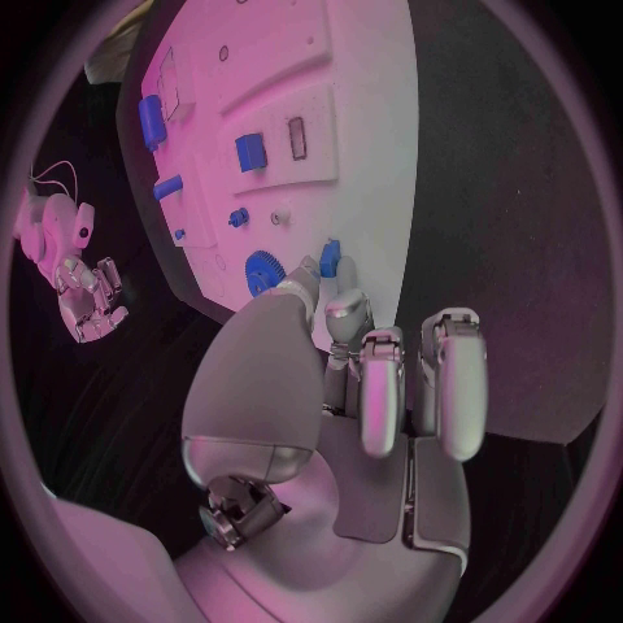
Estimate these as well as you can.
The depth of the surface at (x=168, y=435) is 19 in.
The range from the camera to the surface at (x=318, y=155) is 4 in.
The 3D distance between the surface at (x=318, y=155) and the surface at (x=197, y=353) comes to 37 in.
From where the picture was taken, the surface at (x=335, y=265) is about 6 in away.
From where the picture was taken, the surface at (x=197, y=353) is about 31 in away.
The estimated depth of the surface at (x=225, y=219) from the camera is 8 in.
